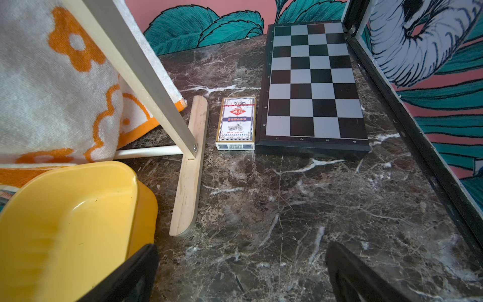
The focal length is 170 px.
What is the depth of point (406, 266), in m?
0.177
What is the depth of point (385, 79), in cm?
35.0
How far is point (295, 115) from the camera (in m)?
0.243
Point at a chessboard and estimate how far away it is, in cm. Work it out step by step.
Location: (314, 78)
Edge pixels: (261, 90), (356, 90)
Apparent size = 356 - 261 = 95 px
Physical size ≈ 13.9 cm
Distance from the camera = focal length · physical size / apparent size = 170 · 13.9 / 95 = 24.9 cm
